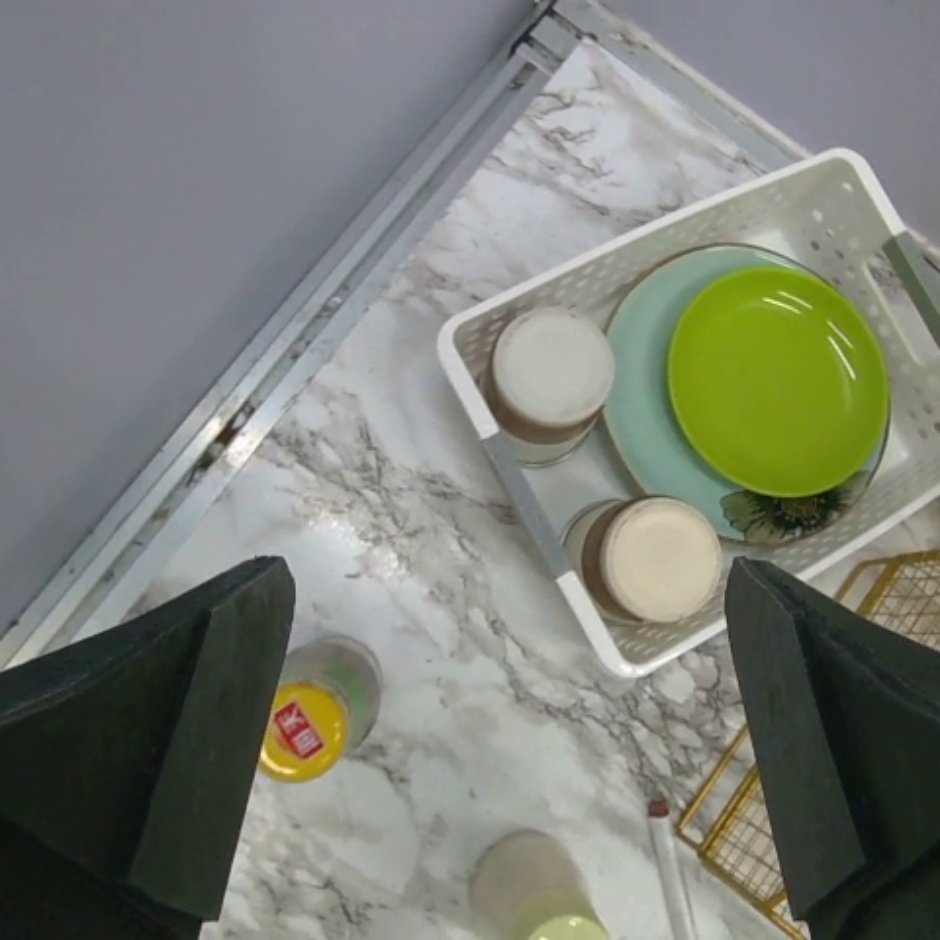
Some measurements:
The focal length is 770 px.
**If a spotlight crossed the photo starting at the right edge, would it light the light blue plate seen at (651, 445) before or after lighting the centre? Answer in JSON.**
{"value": "before"}

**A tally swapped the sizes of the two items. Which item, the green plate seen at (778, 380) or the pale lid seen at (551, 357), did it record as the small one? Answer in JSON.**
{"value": "the green plate"}

